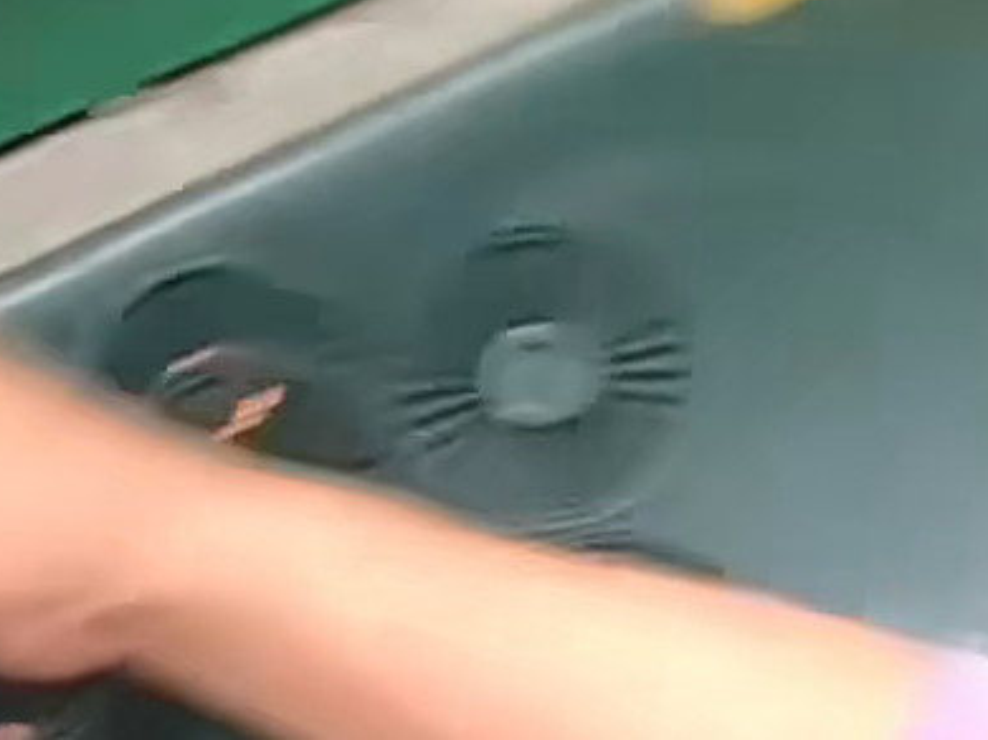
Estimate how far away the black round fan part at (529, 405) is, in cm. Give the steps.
Edges: (592, 237), (503, 529)
Physical size ≈ 8.8 cm
Size in pixels = √((592 - 503)² + (529 - 237)²) = 305 px
Focal length ≈ 1780 px
Depth = focal length · physical size / size in pixels = 1780 · 8.8 / 305 = 51.4 cm
